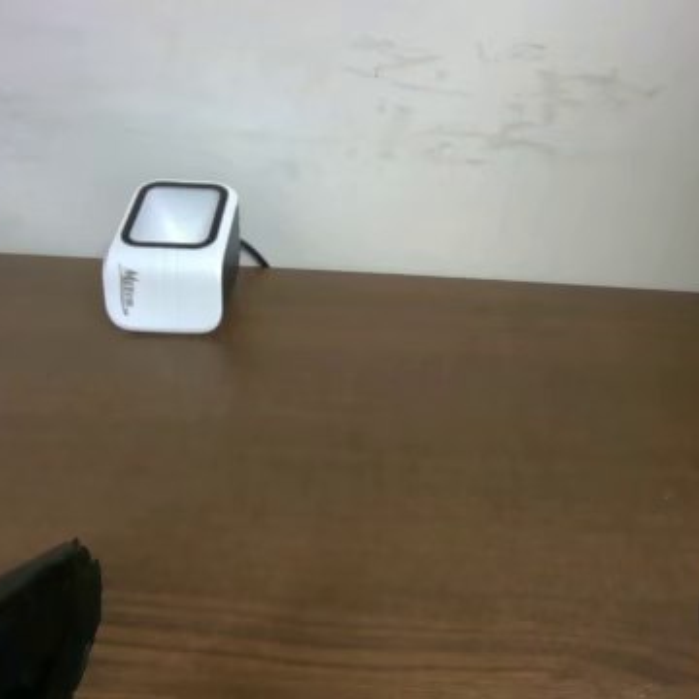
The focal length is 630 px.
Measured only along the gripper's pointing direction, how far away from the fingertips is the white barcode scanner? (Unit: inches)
15.3
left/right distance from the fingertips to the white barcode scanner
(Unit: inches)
left 6.8
